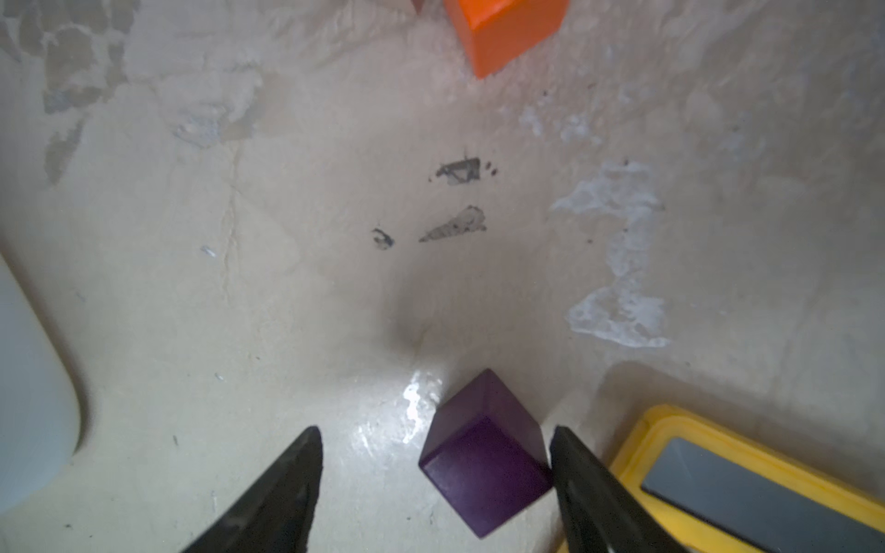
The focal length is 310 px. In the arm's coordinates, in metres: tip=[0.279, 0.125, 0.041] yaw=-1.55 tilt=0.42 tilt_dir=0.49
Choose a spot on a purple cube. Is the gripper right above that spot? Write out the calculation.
Purple cube: at (484, 449)
Going straight down, the gripper lands at: (439, 451)
Offset right in the image ≈ 0.014 m
Offset up in the image ≈ 0.002 m
Image right, in the arm's axes = (cos(yaw), sin(yaw)) = (cos(-1.55), sin(-1.55)) = (0.021, -1.000)
Image up, in the arm's axes = (-sin(yaw), cos(yaw)) = (1.000, 0.021)
Move = offset right * image right + offset up * image up = 0.014 * (0.021, -1.000) + 0.002 * (1.000, 0.021) = (0.002, -0.014) m
Goal = tip + move = (0.279, 0.125) + (0.002, -0.014) = (0.281, 0.111) m
Distance to move = sqrt(0.002^2 + (-0.014)^2) = 0.014 m
Lined up (within 0.02 m)? 0.014 < 0.02, so yes
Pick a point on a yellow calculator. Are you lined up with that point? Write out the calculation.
Yellow calculator: at (636, 432)
Going straight down, the gripper lands at: (439, 451)
Offset right in the image ≈ 0.062 m
Offset up in the image ≈ 0.003 m
Image right, in the arm's axes = (cos(yaw), sin(yaw)) = (cos(-1.55), sin(-1.55)) = (0.021, -1.000)
Image up, in the arm's axes = (-sin(yaw), cos(yaw)) = (1.000, 0.021)
Move = offset right * image right + offset up * image up = 0.062 * (0.021, -1.000) + 0.003 * (1.000, 0.021) = (0.004, -0.062) m
Goal = tip + move = (0.279, 0.125) + (0.004, -0.062) = (0.283, 0.063) m
Distance to move = sqrt(0.004^2 + (-0.062)^2) = 0.062 m
Lined up (within 0.02 m)? 0.062 >= 0.02, so no
